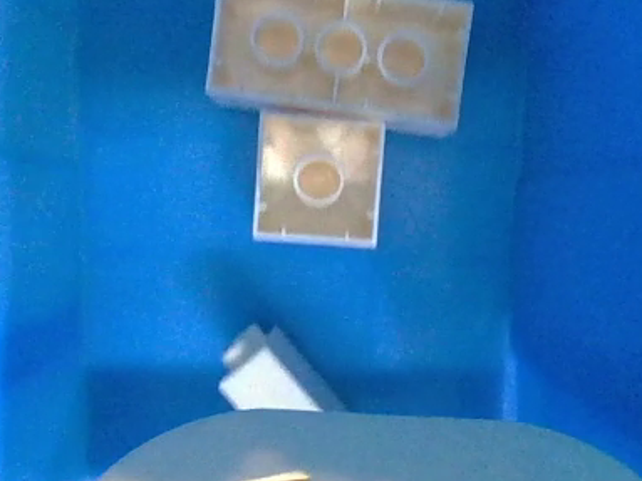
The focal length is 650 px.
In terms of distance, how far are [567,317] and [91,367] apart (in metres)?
0.134

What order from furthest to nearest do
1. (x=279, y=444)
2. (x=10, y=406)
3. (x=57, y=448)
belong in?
(x=57, y=448)
(x=10, y=406)
(x=279, y=444)

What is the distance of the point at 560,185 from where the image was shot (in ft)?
0.515

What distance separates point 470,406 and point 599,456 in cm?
12.2

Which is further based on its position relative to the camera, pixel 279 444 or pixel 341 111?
pixel 341 111

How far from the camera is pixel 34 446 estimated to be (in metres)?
0.162

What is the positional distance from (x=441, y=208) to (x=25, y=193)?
10.9 cm

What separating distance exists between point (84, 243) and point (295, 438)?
0.132 metres

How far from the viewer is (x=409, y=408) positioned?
0.193 metres

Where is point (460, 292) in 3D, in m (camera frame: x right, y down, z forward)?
(0.041, 0.015, 0.191)

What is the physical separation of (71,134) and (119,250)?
0.034 meters

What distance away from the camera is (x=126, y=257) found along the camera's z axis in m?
0.191

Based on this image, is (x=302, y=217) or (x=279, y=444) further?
(x=302, y=217)

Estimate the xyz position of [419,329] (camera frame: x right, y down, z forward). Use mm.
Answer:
(30, 26, 192)

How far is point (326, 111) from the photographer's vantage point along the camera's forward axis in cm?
16.7

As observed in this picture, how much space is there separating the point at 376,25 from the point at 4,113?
0.293ft

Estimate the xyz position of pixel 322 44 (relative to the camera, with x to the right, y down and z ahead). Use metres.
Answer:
(0.001, -0.049, 0.167)

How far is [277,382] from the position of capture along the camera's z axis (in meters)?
0.161

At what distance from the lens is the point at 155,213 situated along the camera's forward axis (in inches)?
7.51

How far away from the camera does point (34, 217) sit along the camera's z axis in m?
0.165

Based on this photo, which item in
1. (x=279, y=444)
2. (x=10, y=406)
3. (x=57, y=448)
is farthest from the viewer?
(x=57, y=448)

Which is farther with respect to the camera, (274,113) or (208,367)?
(208,367)

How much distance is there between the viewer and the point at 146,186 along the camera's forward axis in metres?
0.190
